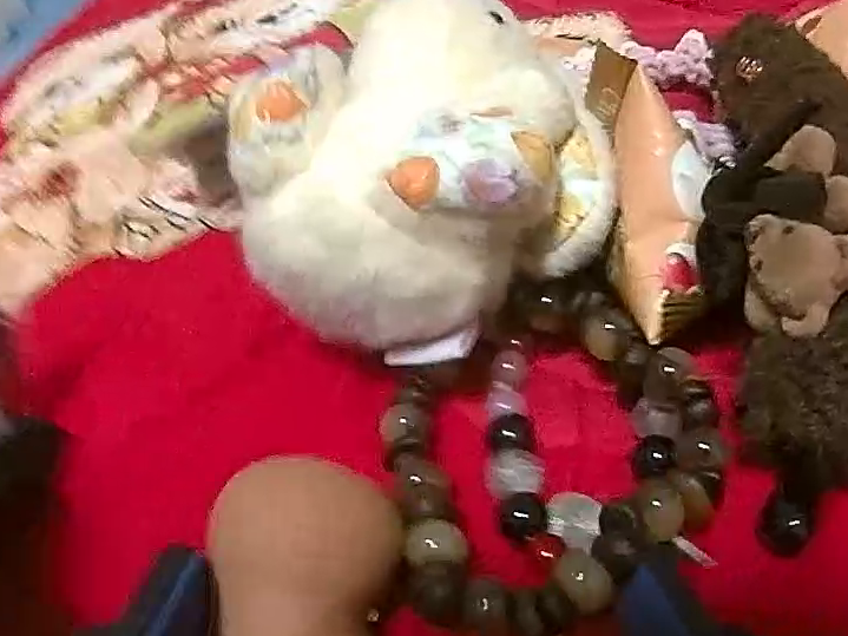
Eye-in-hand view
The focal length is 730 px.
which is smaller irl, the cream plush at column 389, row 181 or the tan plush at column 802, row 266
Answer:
the tan plush
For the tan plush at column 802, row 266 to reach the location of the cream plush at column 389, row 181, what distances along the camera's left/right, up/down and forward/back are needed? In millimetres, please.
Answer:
left by 65 millimeters, then up by 15 millimeters, then forward by 16 millimeters
